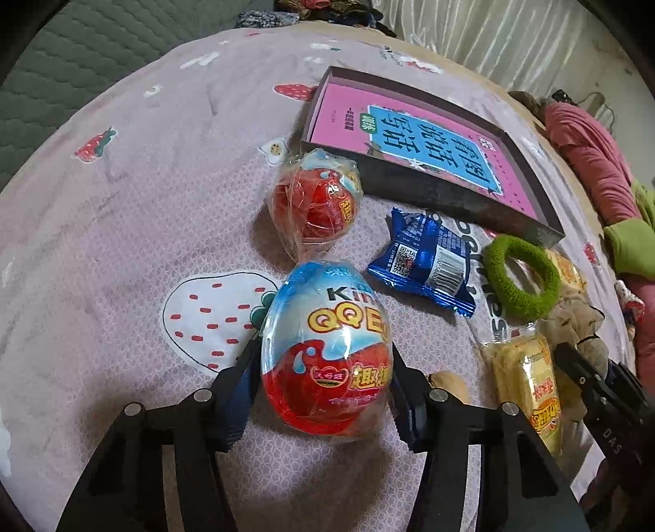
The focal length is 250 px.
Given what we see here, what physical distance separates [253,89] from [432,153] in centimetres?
23.2

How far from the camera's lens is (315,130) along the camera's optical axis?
8.41 inches

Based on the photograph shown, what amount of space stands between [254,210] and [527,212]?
0.309m

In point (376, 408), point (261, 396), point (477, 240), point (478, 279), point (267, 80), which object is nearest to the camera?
point (376, 408)

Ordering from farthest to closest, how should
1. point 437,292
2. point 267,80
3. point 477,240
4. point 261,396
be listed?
point 267,80
point 477,240
point 437,292
point 261,396

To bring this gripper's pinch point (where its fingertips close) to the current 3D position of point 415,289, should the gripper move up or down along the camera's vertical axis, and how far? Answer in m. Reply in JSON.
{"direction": "up", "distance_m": 0.029}

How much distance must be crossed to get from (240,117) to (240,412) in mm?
256

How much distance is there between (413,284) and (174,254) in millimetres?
141

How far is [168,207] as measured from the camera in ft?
0.470

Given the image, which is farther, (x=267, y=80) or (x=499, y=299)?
(x=267, y=80)

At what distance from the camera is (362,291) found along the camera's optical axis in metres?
0.093

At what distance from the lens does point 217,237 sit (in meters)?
0.141

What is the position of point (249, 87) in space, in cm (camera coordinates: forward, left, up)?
(24.4, 9.5, 24.7)

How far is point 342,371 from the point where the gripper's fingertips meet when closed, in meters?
0.056

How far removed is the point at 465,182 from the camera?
22.3cm

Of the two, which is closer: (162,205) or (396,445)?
(396,445)

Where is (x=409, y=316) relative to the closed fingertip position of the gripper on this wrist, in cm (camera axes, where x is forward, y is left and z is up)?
(1.1, -5.1, 1.4)

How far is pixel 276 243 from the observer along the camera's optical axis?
147 millimetres

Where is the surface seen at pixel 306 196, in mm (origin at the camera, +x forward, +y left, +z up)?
(118, 8, 40)

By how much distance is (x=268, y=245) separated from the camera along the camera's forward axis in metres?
0.146

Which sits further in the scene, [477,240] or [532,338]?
[477,240]

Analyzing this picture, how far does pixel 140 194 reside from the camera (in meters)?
0.143

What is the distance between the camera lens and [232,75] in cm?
25.9

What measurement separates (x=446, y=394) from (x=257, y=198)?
0.157 meters

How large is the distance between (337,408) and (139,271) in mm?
129

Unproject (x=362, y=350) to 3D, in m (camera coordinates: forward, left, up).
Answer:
(0.079, -0.013, -0.023)

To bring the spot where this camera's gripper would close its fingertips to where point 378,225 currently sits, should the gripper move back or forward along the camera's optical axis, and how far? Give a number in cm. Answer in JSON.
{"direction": "forward", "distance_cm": 4.6}
